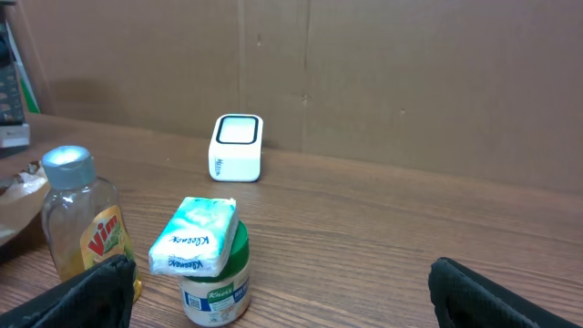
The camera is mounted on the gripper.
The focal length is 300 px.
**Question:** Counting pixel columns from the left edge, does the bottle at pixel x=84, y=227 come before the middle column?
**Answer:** Yes

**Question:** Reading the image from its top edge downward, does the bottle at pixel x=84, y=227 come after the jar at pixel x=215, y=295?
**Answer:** No

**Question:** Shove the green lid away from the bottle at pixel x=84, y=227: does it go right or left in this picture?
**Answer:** Right

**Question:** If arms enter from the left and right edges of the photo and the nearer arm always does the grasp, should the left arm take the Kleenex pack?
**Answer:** Yes

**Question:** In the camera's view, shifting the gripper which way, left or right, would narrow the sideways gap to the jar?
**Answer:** Left

